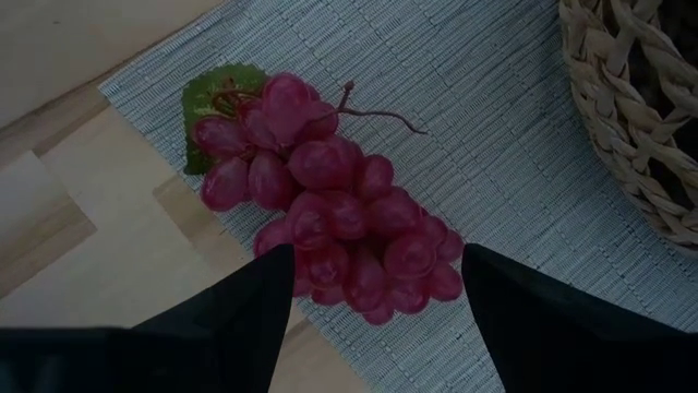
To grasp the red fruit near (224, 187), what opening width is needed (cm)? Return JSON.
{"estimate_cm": 1.7}
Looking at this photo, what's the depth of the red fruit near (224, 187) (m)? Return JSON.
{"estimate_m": 0.135}
